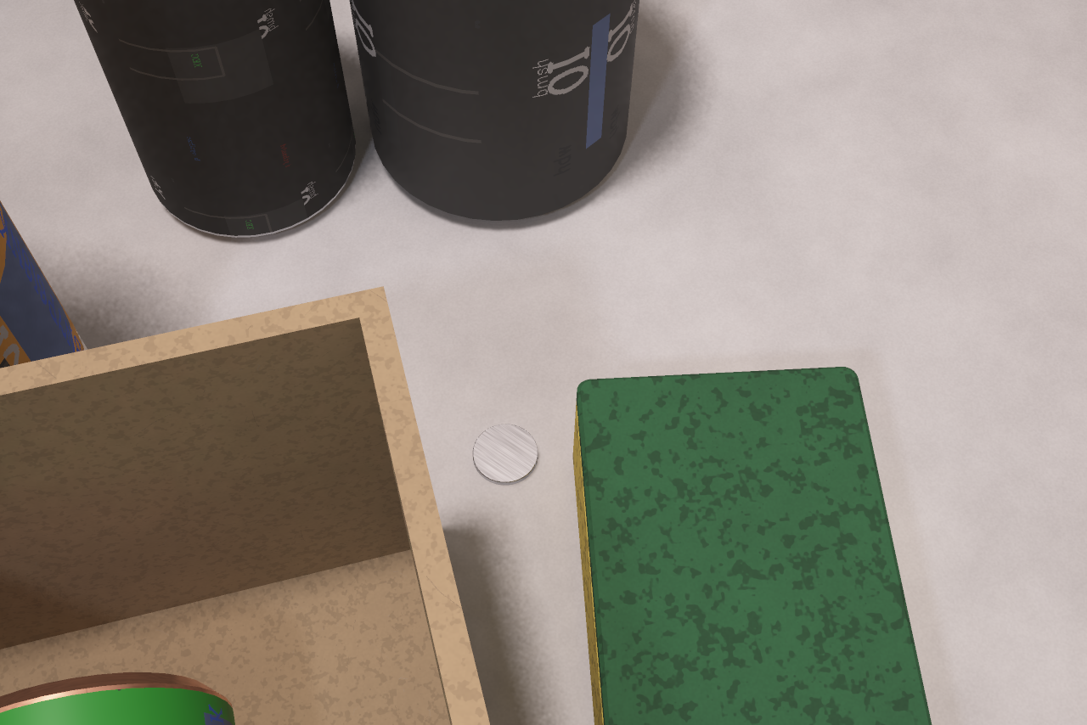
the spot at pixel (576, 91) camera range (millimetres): 353
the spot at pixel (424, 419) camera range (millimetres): 365
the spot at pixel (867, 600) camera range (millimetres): 297
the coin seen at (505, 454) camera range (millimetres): 358
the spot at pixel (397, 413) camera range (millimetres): 231
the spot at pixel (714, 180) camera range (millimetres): 409
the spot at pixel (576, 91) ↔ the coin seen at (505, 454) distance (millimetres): 103
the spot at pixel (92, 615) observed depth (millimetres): 325
